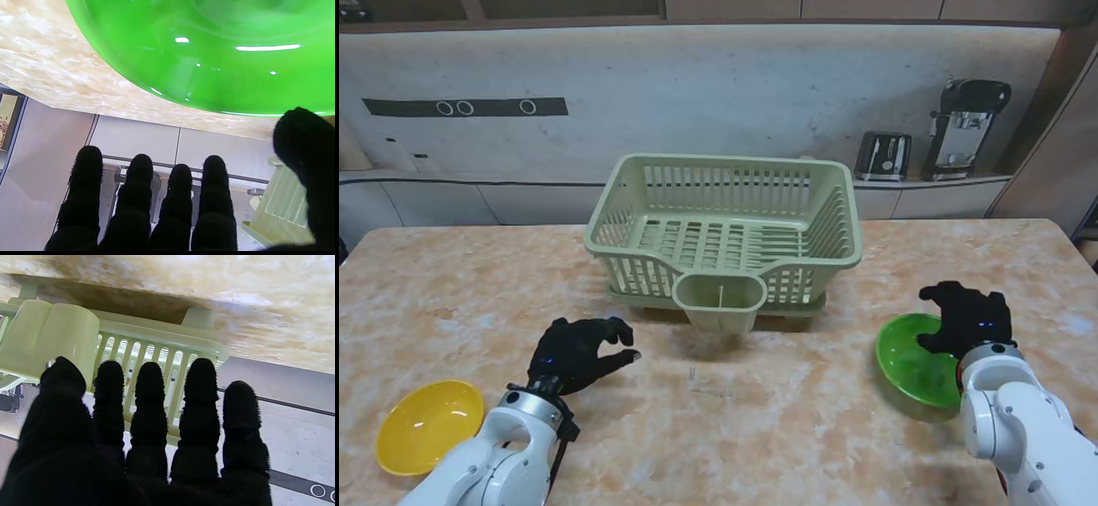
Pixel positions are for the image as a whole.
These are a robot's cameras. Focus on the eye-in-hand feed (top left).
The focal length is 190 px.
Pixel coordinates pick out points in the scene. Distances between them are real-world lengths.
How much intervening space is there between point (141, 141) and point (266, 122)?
0.968ft

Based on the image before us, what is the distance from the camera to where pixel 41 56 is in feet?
0.815

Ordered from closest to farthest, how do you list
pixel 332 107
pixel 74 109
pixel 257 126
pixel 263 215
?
pixel 332 107 < pixel 263 215 < pixel 257 126 < pixel 74 109

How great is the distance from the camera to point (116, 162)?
1.596ft

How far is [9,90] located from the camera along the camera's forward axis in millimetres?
557

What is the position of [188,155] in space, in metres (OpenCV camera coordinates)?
(0.053, 0.075, 0.484)

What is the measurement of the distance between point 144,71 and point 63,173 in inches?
18.79

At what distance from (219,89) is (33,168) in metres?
0.567

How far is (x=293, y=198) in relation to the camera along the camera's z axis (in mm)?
288

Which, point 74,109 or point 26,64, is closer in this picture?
point 26,64

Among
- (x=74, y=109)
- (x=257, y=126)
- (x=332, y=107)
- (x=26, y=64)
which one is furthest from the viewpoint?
(x=74, y=109)

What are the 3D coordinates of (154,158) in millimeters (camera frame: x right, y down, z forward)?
(-33, 84, 480)

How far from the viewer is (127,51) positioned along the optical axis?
12.1 cm

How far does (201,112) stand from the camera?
14.30 inches

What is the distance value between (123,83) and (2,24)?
149mm

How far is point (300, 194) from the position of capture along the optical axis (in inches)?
11.00

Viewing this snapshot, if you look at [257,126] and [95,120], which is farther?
[95,120]

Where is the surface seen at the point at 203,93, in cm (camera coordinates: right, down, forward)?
(2.9, -2.6, 15.5)

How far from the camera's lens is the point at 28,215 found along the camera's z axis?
1.525 ft

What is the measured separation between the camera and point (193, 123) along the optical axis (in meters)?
0.451

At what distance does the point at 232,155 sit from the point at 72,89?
0.396m

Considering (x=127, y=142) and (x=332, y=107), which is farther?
(x=127, y=142)

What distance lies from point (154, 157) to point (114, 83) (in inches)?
9.40
